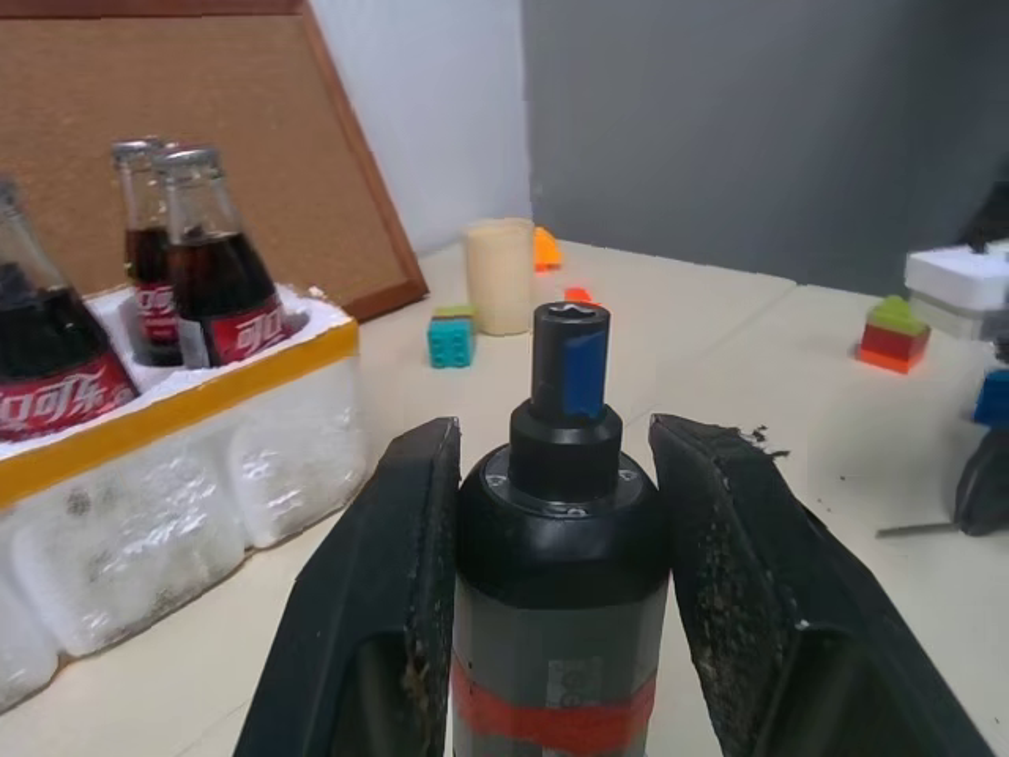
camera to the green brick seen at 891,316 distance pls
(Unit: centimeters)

Its depth is about 41.6 centimetres.

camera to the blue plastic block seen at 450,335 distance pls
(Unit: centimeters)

Its depth is about 47.1 centimetres.

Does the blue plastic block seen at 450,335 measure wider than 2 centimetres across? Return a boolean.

true

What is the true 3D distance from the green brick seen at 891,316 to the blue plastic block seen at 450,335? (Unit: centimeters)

30.7 centimetres or so.

